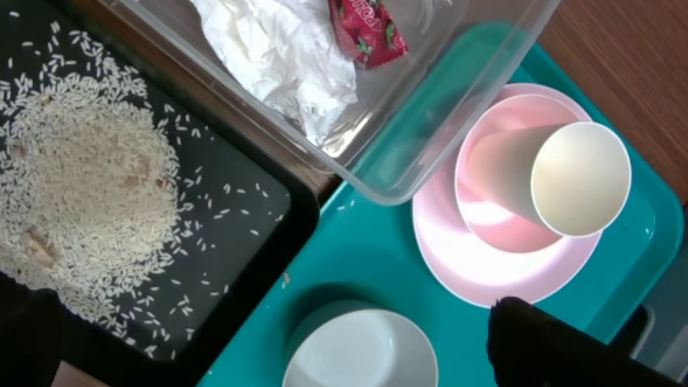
required jaw opening for the cup near (565,170): 6.6 cm
farther from camera (the teal tray near (357,263) vs the cup near (565,170)): the teal tray
farthest of the red snack wrapper near (367,34) and the white bowl near (364,360): the white bowl
